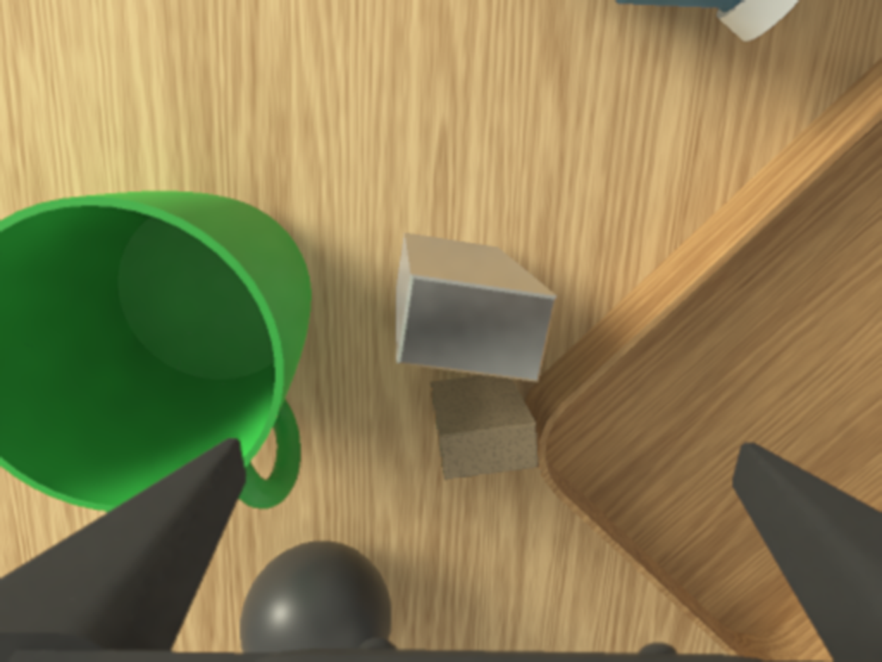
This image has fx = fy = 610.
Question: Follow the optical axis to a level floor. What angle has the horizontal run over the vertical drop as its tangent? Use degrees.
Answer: 16

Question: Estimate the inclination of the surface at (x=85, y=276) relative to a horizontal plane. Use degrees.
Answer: 85

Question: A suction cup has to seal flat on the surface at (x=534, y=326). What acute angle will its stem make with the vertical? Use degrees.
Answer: 0

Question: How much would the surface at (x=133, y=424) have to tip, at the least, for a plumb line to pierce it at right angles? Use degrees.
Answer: 88

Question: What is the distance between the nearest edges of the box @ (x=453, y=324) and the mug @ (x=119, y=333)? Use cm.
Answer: 3.2

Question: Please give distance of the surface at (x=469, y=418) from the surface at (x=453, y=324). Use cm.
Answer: 7.8

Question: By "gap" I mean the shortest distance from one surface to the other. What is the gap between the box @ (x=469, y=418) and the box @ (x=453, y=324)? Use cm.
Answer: 3.3

